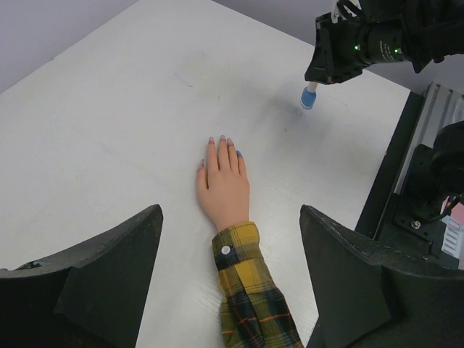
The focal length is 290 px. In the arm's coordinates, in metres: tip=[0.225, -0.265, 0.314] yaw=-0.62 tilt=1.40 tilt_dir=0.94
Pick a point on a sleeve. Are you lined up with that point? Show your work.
Sleeve: at (257, 319)
Spot straight below the gripper: (216, 292)
Gap right in the picture ≈ 0.053 m
Gap up in the picture ≈ -0.036 m
Picture right, in the arm's axes = (cos(yaw), sin(yaw)) = (cos(-0.62), sin(-0.62)) = (0.814, -0.581)
Picture up, in the arm's axes = (-sin(yaw), cos(yaw)) = (0.581, 0.814)
Move = gap right · picture right + gap up · picture up = 0.053 · (0.814, -0.581) + (-0.036) · (0.581, 0.814) = (0.022, -0.060) m
New position = tip + move = (0.225, -0.265) + (0.022, -0.060) = (0.247, -0.325) m
Length of the move = √(0.022² + (-0.060)²) = 0.064 m
Lined up (within 0.02 m)? 0.064 ≥ 0.02, so no
